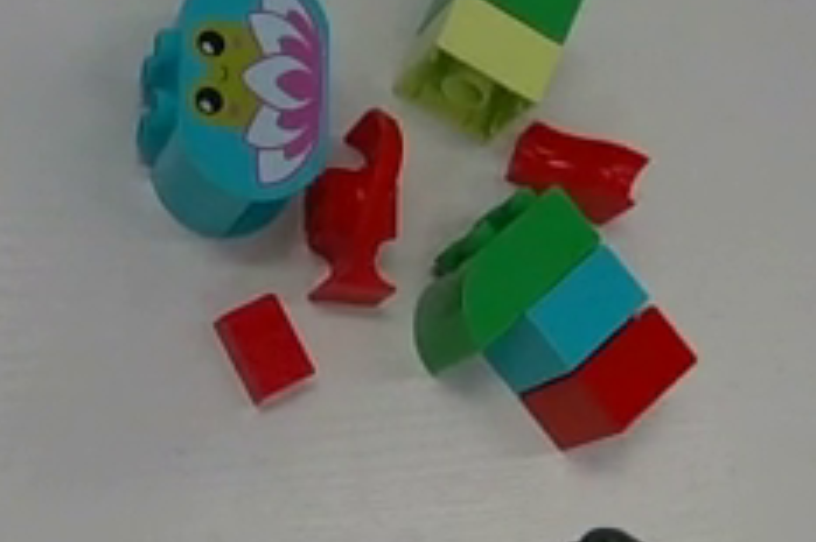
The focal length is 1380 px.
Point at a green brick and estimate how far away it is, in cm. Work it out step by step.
Position in the image: (527, 246)
Endpoints: (418, 346), (573, 199)
Span in the image = √((573 − 418)² + (346 − 199)²) = 214 px
Actual span ≈ 5.4 cm
Depth = focal length × actual span ÷ span in the image = 1380 × 5.4 ÷ 214 = 34.8 cm
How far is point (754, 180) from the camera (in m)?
0.402
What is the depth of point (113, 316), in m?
0.344
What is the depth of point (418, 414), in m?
0.360
